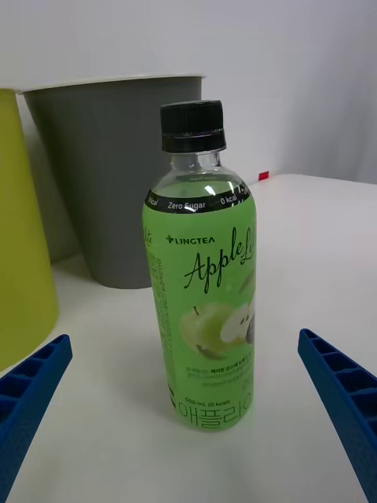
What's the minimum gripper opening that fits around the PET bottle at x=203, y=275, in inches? 2 inches.
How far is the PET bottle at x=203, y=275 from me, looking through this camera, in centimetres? 16 centimetres.
